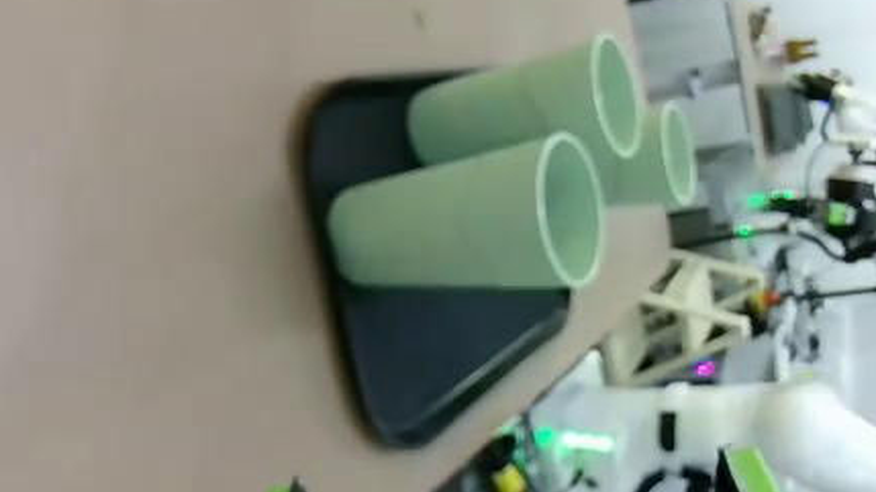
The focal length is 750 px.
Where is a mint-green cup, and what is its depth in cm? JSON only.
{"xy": [509, 217], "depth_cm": 39.0}
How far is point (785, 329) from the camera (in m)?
2.447
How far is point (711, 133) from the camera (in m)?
2.730
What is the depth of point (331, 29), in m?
0.503
